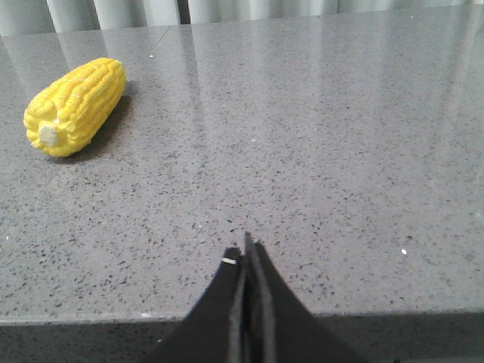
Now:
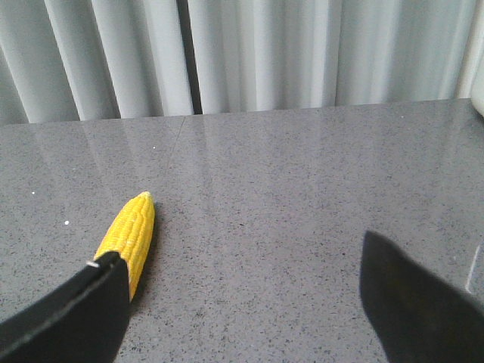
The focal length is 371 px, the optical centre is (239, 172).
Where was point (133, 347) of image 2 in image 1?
[87, 182]
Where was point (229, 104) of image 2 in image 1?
[220, 15]
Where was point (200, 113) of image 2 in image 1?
[187, 23]
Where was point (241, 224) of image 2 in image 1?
[228, 92]
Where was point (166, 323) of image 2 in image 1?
[131, 163]
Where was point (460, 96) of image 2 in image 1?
[475, 2]
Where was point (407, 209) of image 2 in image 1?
[422, 74]
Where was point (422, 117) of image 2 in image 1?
[434, 16]
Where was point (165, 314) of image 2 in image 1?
[131, 157]
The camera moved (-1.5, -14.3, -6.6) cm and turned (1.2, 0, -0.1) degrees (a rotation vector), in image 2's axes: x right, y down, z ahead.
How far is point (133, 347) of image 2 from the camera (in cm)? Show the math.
Match in image 1: (87, 182)
Lens distortion: small
Without the rotation = (87, 182) rotated by (-1.2, 0, 0.1) degrees = (87, 190)
Parallax in y = 190 − 347 = -157 px
Pixels from centre = 190 − 172 = 18 px
Depth = (focal length × move down − pixels from centre × move ahead) / parallax = (371 × (-14.3) − 18 × (-6.6)) / (-157) = (-5305.3 − (-118.8)) / (-157) = -5186.5 / (-157) = 33.0 cm
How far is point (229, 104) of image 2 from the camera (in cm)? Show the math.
Match in image 1: (220, 15)
Lens distortion: small
Without the rotation = (220, 15) rotated by (-1.2, 0, 0.1) degrees = (220, 24)
Parallax in y = 24 − 104 = -80 px
Pixels from centre = 24 − 172 = -148 px
Depth = (focal length × move down − pixels from centre × move ahead) / parallax = (371 × (-14.3) − (-148) × (-6.6)) / (-80) = (-5305.3 − 976.8) / (-80) = -6282.1 / (-80) = 78.5 cm
